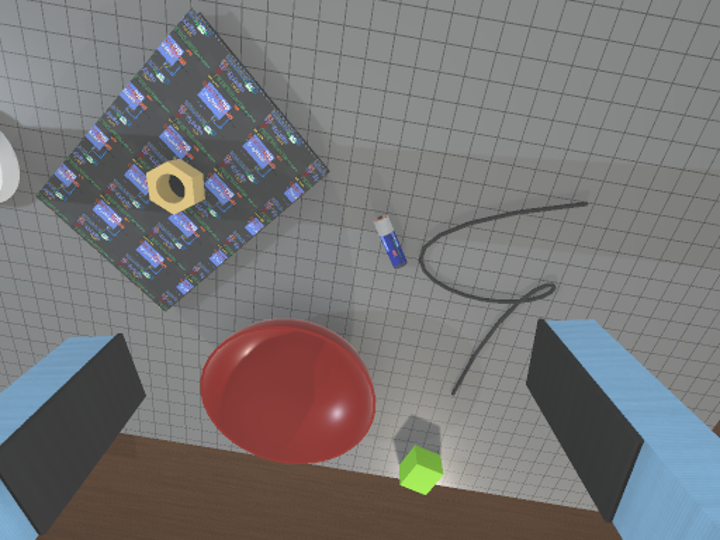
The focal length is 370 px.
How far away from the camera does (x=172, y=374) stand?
1.416 ft

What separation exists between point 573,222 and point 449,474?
345 millimetres

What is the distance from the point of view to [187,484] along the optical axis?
1.762m

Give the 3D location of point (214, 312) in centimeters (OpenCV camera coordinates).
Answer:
(-15.6, 4.6, 39.4)

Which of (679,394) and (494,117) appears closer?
(494,117)

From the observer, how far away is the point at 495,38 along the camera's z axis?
0.917 ft

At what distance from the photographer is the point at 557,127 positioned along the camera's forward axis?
0.302 meters

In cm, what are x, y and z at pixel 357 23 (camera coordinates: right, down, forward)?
(-0.2, -18.9, 28.1)

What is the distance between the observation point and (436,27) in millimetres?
279

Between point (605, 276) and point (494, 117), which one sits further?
point (605, 276)

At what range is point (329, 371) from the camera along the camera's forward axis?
41.1 centimetres

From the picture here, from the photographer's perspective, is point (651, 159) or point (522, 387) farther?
point (522, 387)

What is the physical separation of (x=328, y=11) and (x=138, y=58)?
0.160m

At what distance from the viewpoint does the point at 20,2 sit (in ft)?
0.946

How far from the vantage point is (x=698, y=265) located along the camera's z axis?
0.341m

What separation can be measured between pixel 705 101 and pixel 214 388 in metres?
0.502

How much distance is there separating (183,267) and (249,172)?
120 mm
